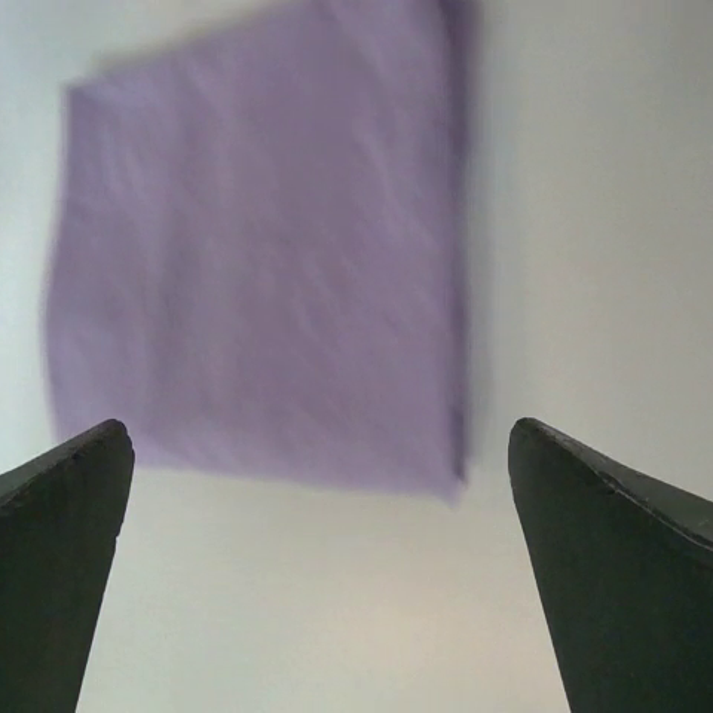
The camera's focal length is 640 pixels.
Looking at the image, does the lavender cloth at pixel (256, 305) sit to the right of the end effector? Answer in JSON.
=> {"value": false}
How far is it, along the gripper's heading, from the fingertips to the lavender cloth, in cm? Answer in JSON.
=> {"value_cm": 15.6}
